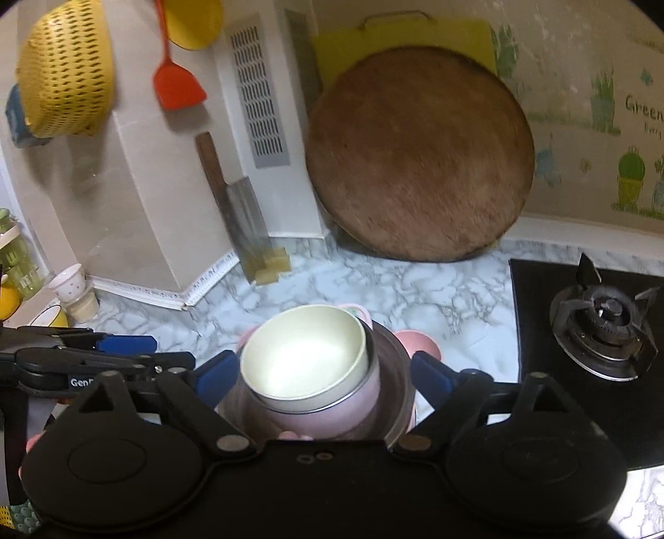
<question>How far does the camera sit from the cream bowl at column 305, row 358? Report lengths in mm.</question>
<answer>288</answer>
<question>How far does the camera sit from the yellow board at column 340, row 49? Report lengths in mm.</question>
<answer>455</answer>
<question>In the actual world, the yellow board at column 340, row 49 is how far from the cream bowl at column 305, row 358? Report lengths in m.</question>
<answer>0.533</answer>
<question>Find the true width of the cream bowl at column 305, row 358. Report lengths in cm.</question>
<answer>11.0</answer>
